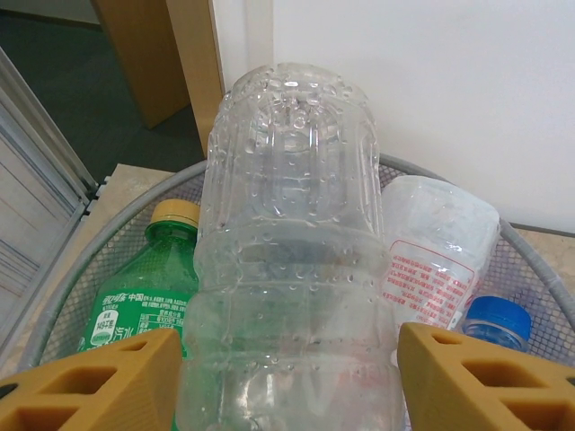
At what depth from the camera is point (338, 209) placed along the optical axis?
10.3 centimetres

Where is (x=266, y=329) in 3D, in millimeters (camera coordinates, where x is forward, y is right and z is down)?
(89, -4, 29)

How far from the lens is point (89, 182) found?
0.556m

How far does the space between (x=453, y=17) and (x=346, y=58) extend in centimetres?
10.7

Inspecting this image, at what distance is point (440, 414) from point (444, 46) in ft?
1.204

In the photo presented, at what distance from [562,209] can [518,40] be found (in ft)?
0.948

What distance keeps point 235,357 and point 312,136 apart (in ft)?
0.221

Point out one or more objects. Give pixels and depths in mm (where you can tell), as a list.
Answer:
- blue cap (497, 321): 182 mm
- clear bottle (292, 269)
- green bottle (135, 305): 146 mm

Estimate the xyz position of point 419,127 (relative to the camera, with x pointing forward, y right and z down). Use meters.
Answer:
(0.431, 0.167, -0.106)

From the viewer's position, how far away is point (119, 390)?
6.3 cm

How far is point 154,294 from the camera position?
0.151 m

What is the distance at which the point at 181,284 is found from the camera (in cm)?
16.0

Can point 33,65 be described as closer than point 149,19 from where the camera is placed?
No

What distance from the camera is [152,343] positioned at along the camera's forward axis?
0.081 meters

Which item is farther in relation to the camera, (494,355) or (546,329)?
(546,329)

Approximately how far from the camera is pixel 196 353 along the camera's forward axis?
9.4 cm

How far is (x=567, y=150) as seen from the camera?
0.411 m

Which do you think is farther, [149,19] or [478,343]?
[149,19]
